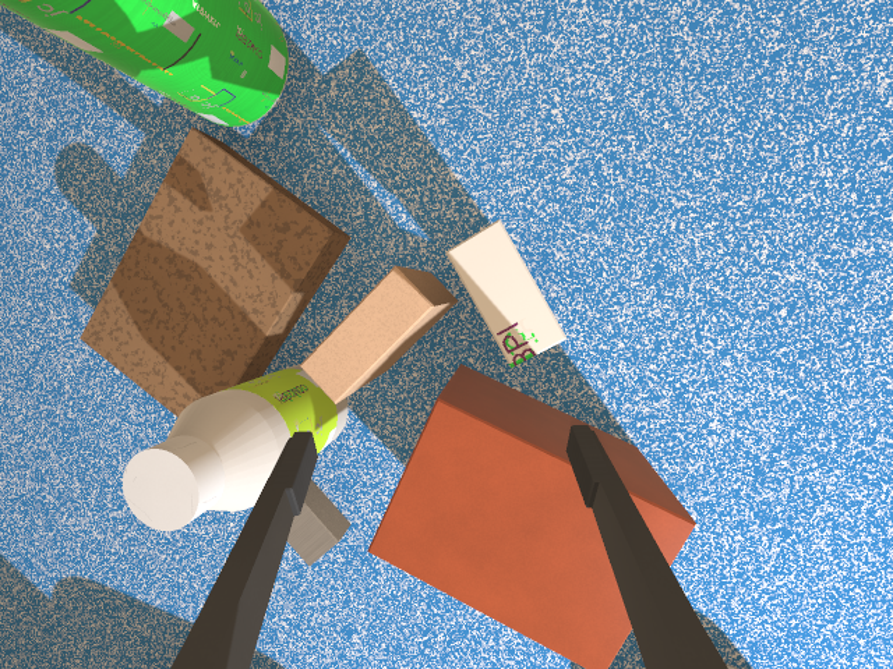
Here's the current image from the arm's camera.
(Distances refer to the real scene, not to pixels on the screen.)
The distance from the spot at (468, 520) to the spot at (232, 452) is 3.7 in.
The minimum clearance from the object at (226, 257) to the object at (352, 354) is 1.5 in.
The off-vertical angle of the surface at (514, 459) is 90 degrees.
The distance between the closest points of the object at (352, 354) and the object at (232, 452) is 1.0 in.
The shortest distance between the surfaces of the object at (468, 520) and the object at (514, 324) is 0.9 in.
